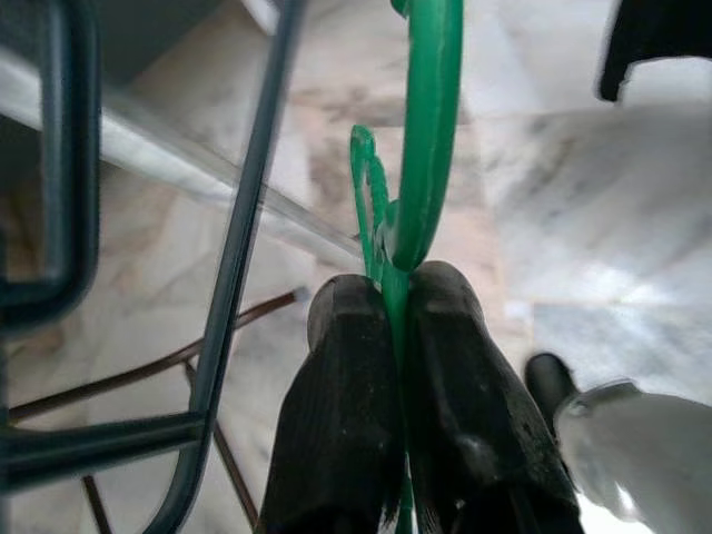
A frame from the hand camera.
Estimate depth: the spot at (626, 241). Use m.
0.659 meters

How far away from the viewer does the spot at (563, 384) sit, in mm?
629 millimeters

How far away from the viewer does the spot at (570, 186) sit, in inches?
27.4 inches

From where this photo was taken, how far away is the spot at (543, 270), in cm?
68.5 centimeters

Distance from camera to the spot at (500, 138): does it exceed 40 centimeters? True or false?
True

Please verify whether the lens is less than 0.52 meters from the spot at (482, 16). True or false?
False

